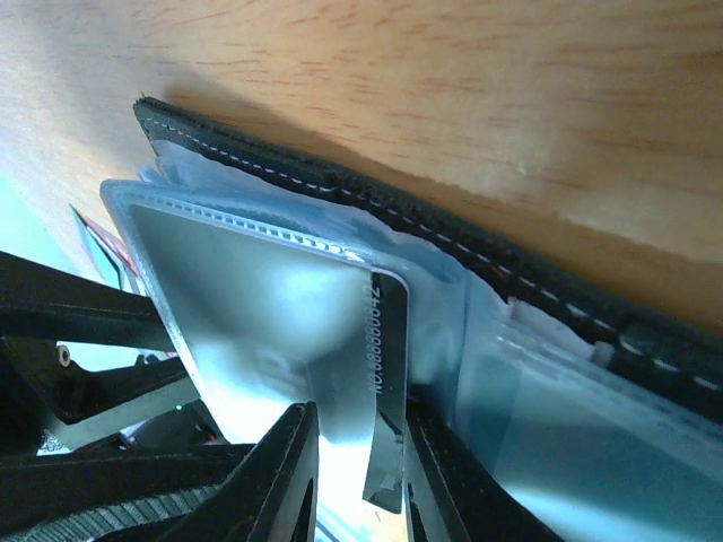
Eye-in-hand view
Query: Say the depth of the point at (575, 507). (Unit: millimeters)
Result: 62 millimeters from the camera.
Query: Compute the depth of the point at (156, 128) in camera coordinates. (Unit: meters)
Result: Estimated at 0.088 meters.
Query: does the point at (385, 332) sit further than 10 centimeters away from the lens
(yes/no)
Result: no
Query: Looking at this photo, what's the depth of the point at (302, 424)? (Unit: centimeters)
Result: Somewhere near 8.3 centimeters.
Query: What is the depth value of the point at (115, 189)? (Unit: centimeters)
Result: Somewhere near 7.9 centimeters.
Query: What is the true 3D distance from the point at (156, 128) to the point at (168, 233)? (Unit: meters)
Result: Roughly 0.024 meters.
